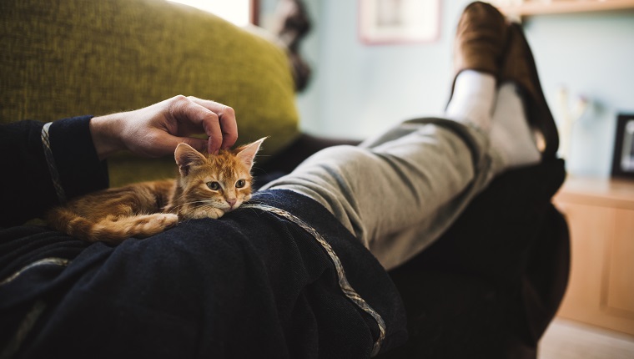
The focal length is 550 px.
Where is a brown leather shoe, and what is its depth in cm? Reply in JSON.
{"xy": [530, 88], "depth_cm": 97.1}
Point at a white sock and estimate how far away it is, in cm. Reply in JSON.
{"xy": [512, 130], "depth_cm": 93.9}
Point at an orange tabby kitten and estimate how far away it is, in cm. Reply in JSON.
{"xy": [163, 197], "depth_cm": 62.6}
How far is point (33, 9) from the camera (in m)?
0.686
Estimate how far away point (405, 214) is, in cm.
74.4
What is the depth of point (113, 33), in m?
0.753
